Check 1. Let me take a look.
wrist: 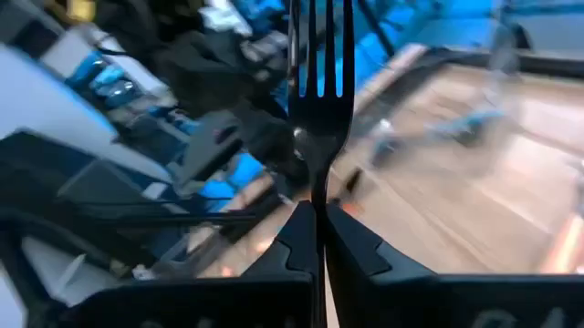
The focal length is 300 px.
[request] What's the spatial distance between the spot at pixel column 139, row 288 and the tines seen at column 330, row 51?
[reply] Roughly 9.2 centimeters.
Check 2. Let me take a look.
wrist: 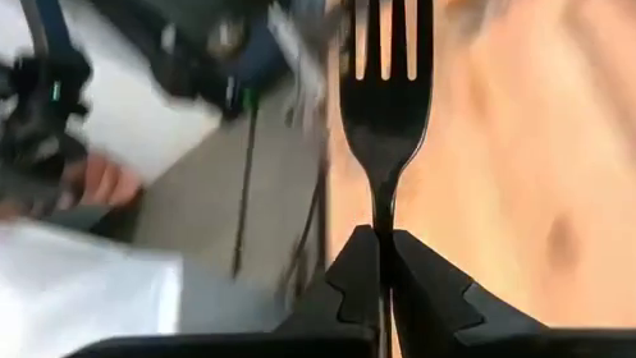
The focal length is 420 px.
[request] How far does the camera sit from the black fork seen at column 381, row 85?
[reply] Roughly 10.2 centimeters.
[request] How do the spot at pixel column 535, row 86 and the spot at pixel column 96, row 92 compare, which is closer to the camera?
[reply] The spot at pixel column 535, row 86.
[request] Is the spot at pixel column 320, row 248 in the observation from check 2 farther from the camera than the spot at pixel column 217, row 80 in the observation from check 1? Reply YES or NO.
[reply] YES.
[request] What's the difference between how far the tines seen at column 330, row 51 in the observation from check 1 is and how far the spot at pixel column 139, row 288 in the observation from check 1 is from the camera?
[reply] Roughly 6.8 centimeters.
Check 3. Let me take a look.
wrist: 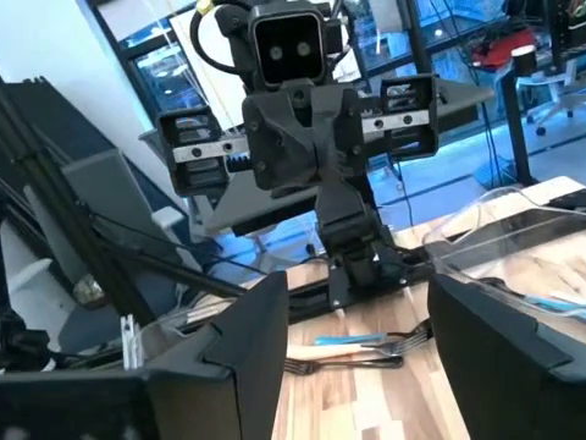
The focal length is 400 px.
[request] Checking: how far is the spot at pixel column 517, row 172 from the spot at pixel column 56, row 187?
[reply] Roughly 260.9 centimeters.
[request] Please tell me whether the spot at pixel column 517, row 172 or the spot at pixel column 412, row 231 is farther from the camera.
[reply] The spot at pixel column 517, row 172.
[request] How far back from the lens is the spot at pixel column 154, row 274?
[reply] Roughly 61.7 centimeters.
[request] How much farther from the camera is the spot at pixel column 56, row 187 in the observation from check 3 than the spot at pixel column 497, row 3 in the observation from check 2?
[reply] 12.7 centimeters.
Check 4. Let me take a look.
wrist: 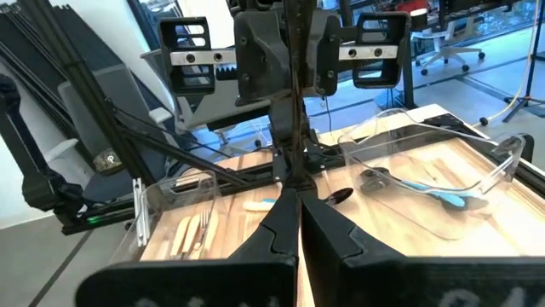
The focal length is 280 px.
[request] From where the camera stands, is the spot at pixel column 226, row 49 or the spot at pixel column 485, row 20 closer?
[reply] The spot at pixel column 226, row 49.
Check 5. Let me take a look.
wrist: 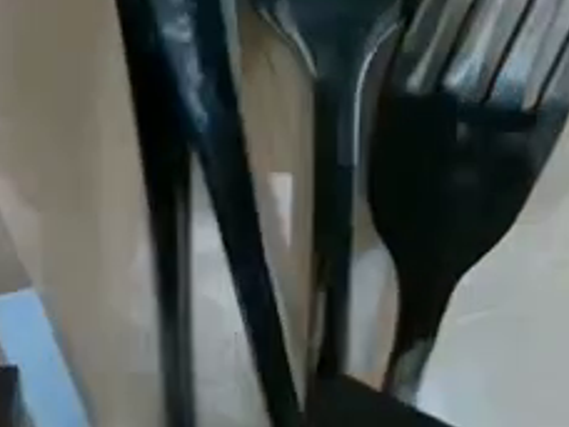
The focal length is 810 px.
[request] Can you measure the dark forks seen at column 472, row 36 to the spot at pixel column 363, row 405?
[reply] Roughly 4.4 centimeters.
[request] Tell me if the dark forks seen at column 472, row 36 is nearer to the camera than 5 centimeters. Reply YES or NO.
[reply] NO.
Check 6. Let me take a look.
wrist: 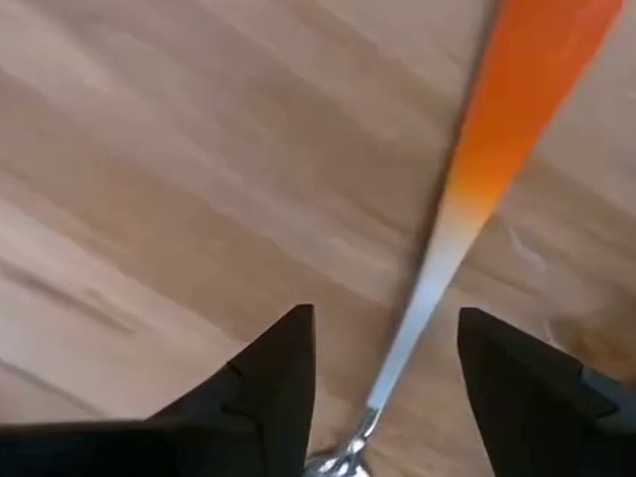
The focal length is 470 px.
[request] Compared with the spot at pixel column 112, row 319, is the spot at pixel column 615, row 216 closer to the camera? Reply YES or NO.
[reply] YES.
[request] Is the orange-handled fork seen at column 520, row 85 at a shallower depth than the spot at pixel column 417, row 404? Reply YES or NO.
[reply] YES.
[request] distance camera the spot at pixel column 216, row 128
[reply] Roughly 10.4 centimeters.
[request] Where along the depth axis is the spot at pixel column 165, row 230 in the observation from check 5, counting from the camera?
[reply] Roughly 10.8 centimeters.
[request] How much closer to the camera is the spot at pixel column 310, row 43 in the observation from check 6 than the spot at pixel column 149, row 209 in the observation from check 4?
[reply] 55.5 centimeters.
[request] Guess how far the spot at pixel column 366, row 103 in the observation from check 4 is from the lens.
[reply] Roughly 286.2 centimeters.
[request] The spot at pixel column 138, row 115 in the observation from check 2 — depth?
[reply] Roughly 314.4 centimeters.
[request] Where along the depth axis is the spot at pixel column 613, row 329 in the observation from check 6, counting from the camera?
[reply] Roughly 10.7 centimeters.
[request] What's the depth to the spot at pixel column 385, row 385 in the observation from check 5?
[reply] Roughly 11.9 centimeters.
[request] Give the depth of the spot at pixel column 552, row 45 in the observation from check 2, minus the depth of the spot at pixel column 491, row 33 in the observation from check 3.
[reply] -189.3 centimeters.
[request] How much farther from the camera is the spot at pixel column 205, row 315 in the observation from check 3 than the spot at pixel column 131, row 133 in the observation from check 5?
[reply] 53.1 centimeters.
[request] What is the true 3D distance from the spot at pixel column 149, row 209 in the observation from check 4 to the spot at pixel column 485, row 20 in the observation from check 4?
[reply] Roughly 402.8 centimeters.
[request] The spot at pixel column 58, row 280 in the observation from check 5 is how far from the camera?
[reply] Roughly 11.6 centimeters.
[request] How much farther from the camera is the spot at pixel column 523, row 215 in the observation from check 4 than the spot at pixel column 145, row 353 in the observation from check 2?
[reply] 37.2 centimeters.
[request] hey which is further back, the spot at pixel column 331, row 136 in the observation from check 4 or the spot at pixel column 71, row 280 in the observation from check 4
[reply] The spot at pixel column 71, row 280 in the observation from check 4.
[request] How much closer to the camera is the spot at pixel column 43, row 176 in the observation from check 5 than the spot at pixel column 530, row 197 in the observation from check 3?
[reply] 54.7 centimeters.
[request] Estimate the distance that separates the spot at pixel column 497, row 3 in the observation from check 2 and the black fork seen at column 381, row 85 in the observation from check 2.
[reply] Roughly 42.8 centimeters.
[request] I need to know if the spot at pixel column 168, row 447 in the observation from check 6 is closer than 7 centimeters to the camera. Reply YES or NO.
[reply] YES.
